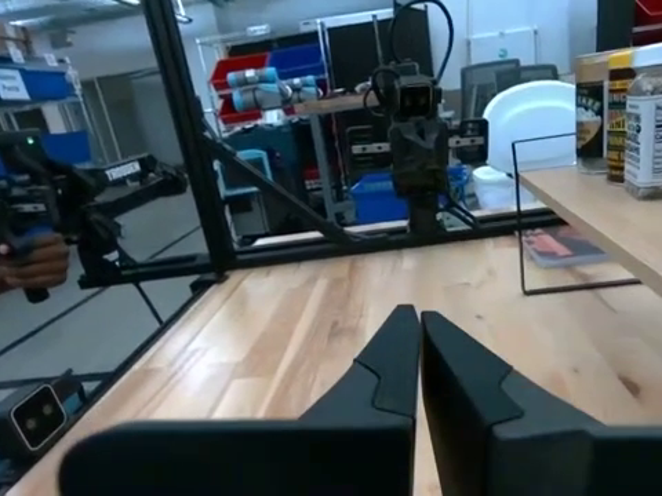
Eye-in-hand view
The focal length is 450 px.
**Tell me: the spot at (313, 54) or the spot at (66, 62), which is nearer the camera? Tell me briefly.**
The closer one is the spot at (313, 54).

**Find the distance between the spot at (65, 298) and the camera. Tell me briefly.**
Its depth is about 3.47 metres.

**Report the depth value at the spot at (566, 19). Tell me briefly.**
The camera is 3.39 metres from the spot at (566, 19).

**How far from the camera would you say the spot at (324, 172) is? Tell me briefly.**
Looks like 2.83 metres.

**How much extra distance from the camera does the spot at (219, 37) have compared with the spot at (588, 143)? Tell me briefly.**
By about 3.31 metres.

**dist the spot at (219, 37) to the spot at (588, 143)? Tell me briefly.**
Best guess: 3.84 metres.

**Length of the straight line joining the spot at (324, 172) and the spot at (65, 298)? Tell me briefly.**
Just about 2.17 metres.

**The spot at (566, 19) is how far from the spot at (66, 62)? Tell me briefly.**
About 4.30 metres apart.

